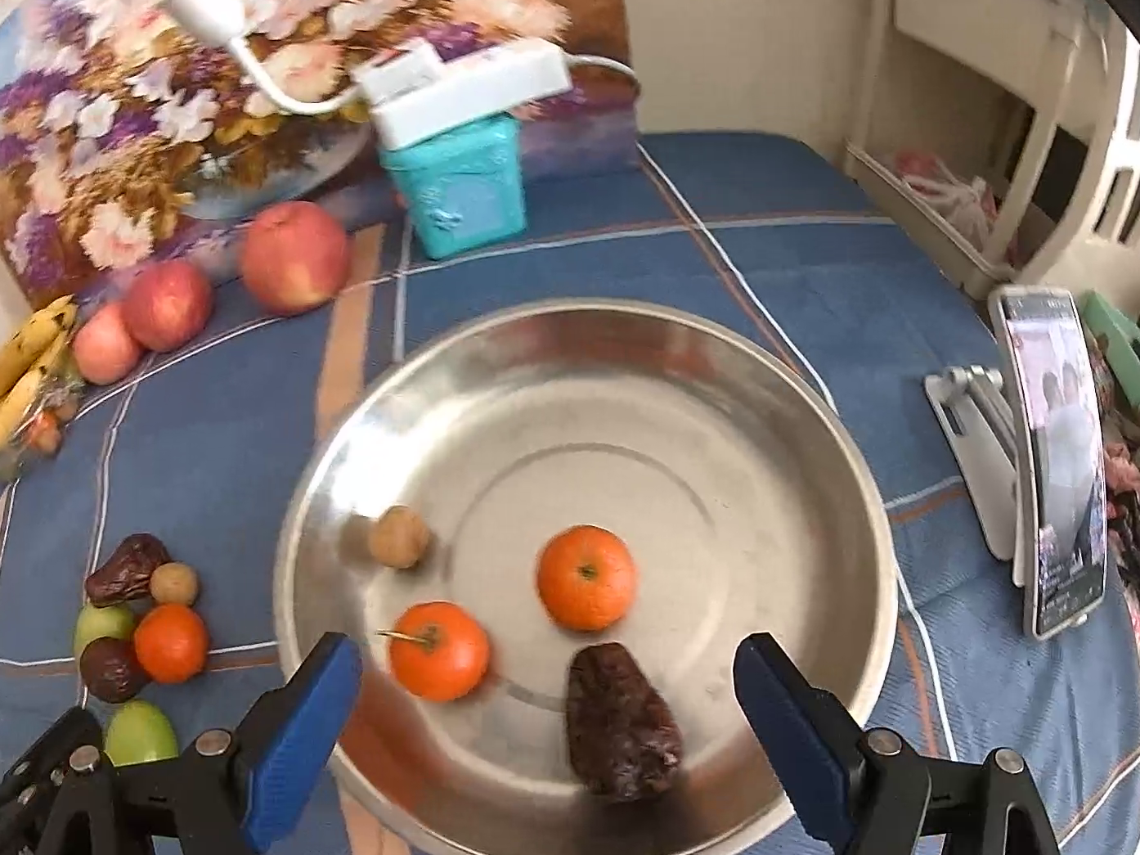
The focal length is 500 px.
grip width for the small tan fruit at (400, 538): 26 millimetres
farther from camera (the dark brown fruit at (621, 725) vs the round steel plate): The round steel plate
